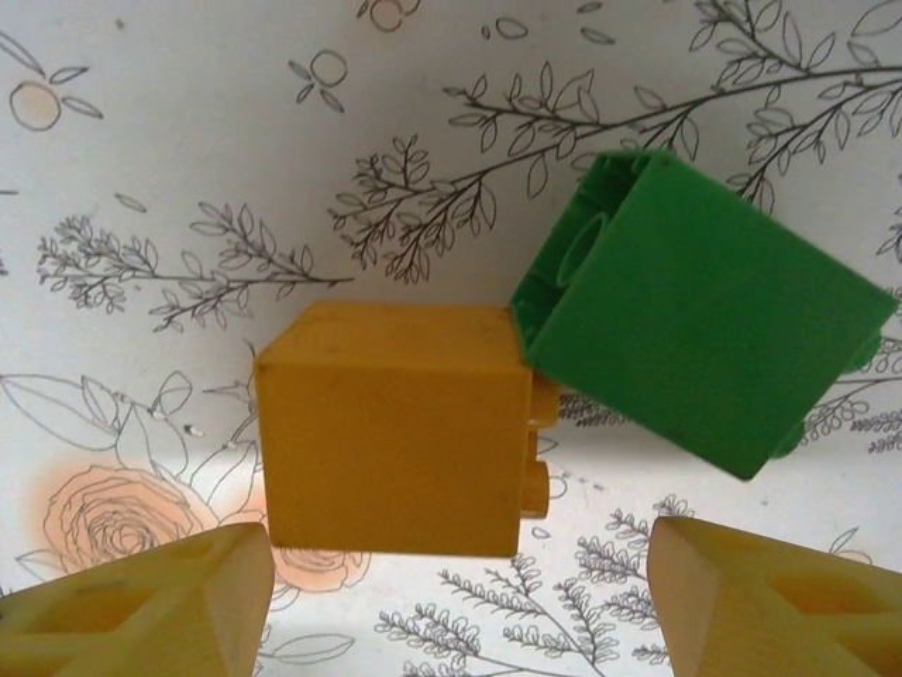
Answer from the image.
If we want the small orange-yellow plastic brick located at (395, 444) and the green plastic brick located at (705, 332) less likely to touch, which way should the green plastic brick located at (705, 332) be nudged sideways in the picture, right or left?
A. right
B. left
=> A
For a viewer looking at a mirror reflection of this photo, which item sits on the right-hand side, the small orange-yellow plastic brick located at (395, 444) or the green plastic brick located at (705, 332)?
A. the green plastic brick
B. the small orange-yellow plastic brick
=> B
